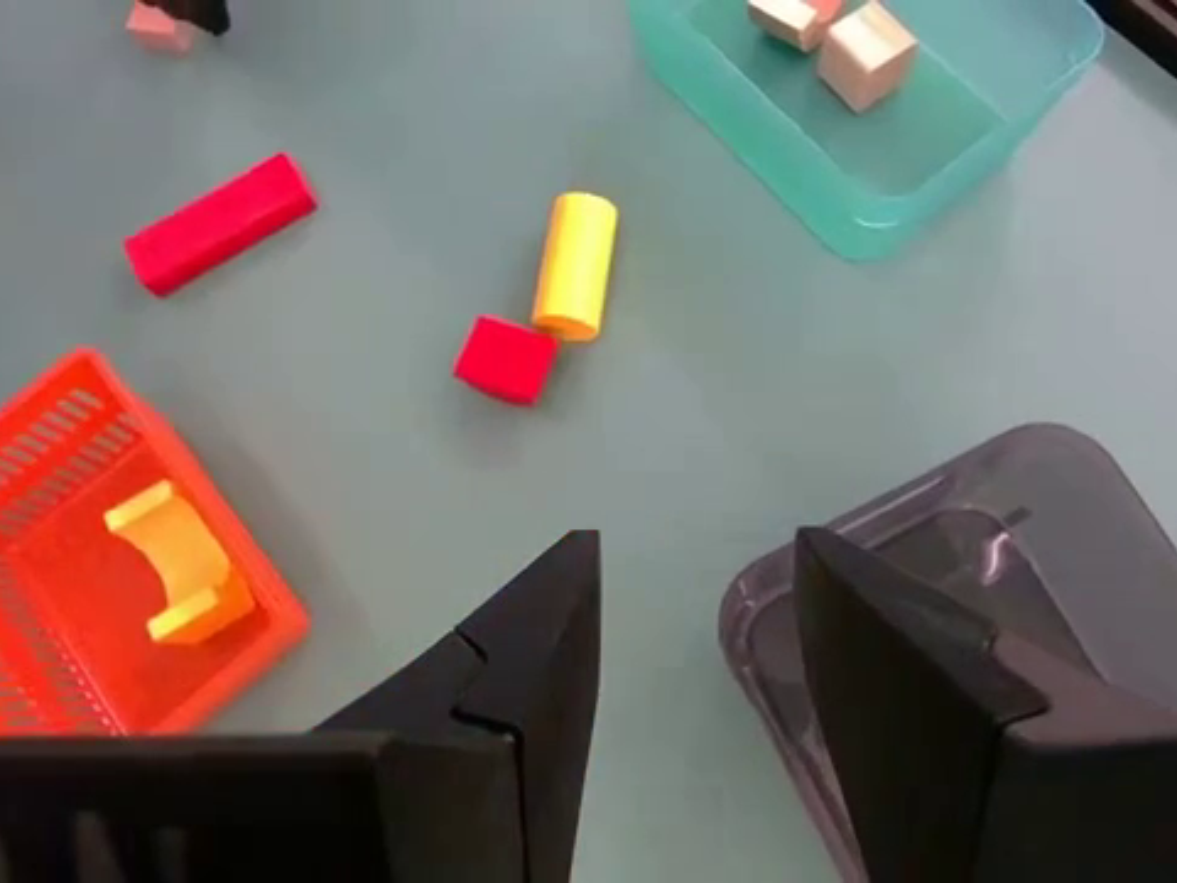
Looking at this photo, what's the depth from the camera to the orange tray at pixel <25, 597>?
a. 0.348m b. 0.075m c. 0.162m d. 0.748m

a

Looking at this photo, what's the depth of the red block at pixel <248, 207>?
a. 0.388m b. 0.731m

a

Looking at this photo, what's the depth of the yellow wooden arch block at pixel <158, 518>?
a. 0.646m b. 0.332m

b

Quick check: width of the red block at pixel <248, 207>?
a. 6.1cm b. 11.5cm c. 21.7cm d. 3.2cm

d

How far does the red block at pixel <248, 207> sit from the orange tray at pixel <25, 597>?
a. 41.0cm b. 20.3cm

b

